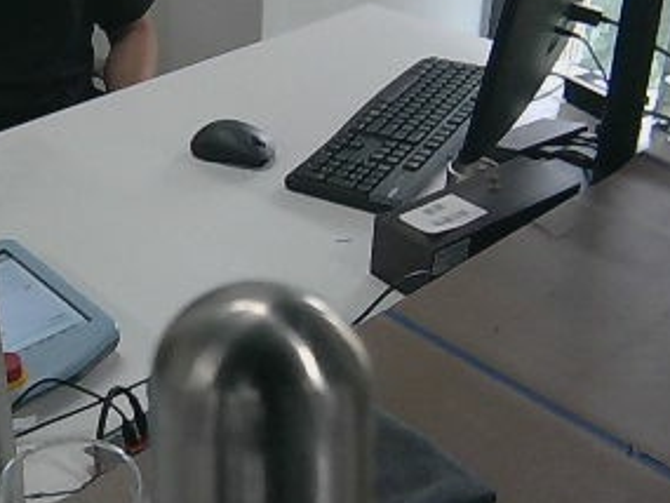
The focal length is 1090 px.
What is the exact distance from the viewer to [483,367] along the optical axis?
869 mm

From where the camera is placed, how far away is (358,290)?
3.734 feet

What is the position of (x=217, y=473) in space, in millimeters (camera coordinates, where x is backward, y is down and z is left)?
(-101, 20, 11)

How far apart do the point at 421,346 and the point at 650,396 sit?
0.556ft

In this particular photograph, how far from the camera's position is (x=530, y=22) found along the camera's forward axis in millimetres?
1056

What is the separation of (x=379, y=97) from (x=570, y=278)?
587 millimetres

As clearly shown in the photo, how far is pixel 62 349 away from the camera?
0.973m

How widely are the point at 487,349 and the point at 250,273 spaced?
0.336m

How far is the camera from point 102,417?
90.0cm

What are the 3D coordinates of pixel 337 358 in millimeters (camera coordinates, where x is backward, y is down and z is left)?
(-104, 10, 0)

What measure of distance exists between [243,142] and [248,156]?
0.064 feet

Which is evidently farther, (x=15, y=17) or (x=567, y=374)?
(x=15, y=17)

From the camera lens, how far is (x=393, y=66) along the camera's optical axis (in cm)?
164.2

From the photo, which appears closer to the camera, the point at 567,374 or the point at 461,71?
the point at 567,374

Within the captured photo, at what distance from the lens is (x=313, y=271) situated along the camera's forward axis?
1.163m

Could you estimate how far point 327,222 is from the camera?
1251 millimetres

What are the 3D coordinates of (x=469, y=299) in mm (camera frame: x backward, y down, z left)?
(-947, 40, -111)

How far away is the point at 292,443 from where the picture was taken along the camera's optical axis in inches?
3.94

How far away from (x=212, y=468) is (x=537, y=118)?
4.584ft

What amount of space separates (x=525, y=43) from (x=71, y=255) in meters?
0.512
